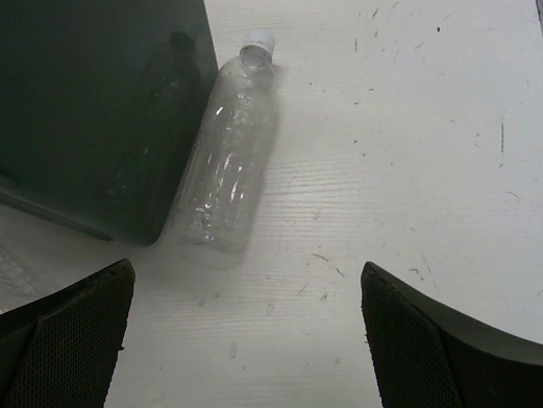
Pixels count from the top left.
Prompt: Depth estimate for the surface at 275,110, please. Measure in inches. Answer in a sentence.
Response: The distance from the camera to the surface at 275,110 is 16.6 inches.

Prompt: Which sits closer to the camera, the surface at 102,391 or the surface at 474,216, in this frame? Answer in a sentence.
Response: Comparing the surface at 102,391 and the surface at 474,216, the smaller distance from the camera belongs to the surface at 102,391.

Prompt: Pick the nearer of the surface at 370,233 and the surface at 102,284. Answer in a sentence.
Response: From the camera's viewpoint, the closer of the surface at 370,233 and the surface at 102,284 is the surface at 102,284.

